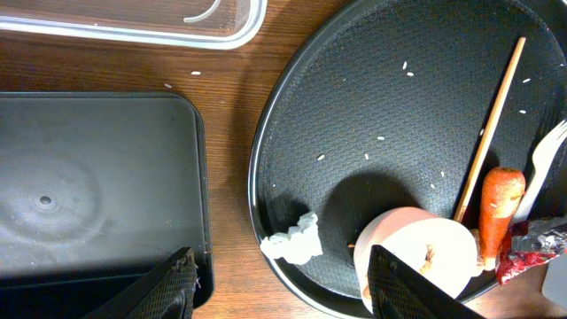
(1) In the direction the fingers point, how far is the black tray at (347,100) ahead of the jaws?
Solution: 6.9 inches
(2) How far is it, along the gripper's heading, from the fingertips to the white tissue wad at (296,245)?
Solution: 5.0 inches
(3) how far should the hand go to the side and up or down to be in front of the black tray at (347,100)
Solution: right by 2.2 inches, up by 0.3 inches
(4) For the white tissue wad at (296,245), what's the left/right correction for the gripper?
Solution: right by 0.4 inches
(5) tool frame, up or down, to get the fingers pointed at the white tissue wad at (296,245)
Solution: down
